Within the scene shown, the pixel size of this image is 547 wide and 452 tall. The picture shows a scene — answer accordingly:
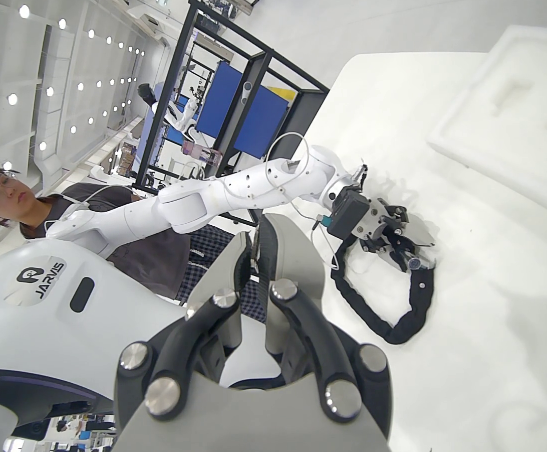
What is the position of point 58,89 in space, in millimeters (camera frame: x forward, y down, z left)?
(4333, -2710, 4235)

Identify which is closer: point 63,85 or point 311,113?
point 311,113

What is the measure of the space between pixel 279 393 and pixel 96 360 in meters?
0.415

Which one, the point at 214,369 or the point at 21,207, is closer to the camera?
the point at 214,369

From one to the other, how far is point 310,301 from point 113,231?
0.580 meters

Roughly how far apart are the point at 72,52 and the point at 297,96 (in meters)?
5.578

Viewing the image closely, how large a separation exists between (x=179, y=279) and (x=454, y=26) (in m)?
1.763

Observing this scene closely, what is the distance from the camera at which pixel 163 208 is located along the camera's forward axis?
51.4cm

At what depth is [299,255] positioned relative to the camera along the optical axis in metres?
0.104

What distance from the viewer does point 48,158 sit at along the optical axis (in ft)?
15.448

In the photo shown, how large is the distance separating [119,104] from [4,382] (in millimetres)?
6973

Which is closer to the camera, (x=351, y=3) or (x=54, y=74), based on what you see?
(x=351, y=3)

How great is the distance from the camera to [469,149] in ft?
1.151

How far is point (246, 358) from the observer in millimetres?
525

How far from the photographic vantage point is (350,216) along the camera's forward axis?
0.348 metres

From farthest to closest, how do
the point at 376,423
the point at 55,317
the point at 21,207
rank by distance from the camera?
the point at 21,207 → the point at 55,317 → the point at 376,423

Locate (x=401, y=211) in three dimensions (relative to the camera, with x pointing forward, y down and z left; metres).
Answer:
(0.393, -0.021, -0.205)

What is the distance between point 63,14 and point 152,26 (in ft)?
6.263

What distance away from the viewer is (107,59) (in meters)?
5.089

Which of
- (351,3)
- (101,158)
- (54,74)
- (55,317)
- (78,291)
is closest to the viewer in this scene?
(55,317)

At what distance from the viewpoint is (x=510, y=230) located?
308 mm

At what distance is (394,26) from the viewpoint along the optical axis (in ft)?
4.903

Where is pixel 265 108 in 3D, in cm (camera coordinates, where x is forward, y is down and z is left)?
(207.7, -100.5, 8.4)
